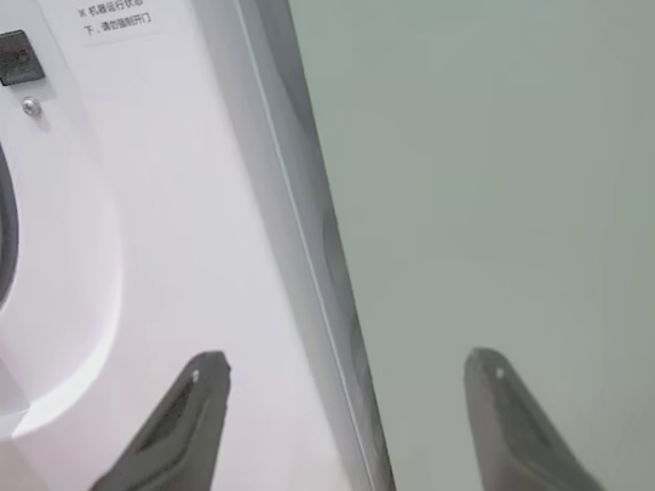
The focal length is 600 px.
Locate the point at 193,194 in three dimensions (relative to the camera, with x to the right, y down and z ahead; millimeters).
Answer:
(-69, -25, 312)

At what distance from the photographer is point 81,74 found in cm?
28.5

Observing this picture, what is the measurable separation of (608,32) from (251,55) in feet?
0.521

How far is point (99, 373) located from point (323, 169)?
207 millimetres

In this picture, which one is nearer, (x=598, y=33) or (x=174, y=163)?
(x=598, y=33)

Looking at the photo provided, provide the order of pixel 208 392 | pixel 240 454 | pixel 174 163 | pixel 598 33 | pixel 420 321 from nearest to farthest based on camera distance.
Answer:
1. pixel 208 392
2. pixel 598 33
3. pixel 174 163
4. pixel 420 321
5. pixel 240 454

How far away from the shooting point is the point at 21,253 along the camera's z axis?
377 millimetres

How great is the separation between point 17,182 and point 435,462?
33.8cm

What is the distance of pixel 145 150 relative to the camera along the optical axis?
303 mm

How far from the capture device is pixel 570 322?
349 mm

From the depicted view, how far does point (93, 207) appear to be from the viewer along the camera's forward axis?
13.58 inches

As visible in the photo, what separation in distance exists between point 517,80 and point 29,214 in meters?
0.280

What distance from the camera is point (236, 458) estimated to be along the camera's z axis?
1.422 ft

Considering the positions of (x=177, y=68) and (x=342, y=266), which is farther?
(x=342, y=266)

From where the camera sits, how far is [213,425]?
0.093m

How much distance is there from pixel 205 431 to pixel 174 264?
257mm

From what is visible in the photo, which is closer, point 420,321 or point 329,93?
point 329,93

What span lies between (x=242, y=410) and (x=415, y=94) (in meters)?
0.238

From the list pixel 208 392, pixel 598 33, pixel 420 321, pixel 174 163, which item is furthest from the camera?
pixel 420 321

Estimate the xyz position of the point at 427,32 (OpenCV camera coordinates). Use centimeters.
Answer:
(4.5, -9.3, 27.4)

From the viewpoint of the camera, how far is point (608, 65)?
273 millimetres

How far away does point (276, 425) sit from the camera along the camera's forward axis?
1.336 ft

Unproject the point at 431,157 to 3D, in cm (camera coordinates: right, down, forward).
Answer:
(5.3, -4.3, 30.5)
